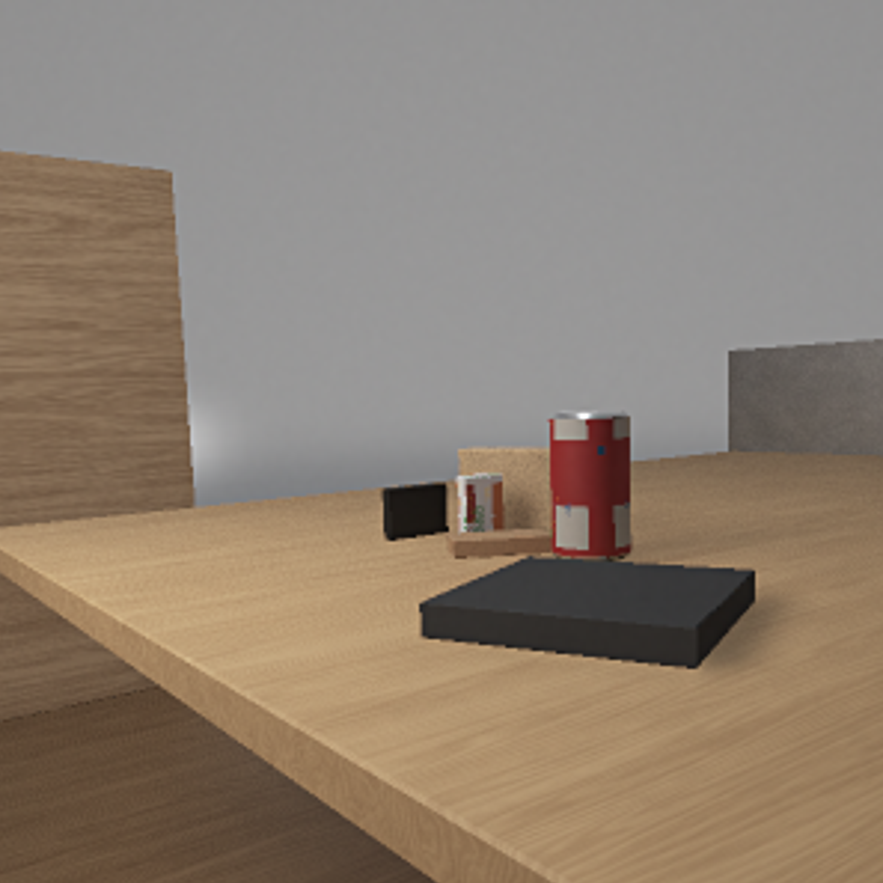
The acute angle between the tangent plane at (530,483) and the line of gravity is 0°.
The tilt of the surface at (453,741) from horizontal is 0°.
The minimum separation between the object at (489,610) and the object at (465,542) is 12.2 cm.
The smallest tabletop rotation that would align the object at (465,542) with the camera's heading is 82°.
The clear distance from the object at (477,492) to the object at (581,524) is 7.1 cm.
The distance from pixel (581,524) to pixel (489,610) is 24.9 cm.
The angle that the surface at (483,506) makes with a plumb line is 0°.
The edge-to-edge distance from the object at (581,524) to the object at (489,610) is 9.1 cm.
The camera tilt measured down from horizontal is 3°.
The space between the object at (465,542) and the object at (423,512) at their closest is 8.5 cm.
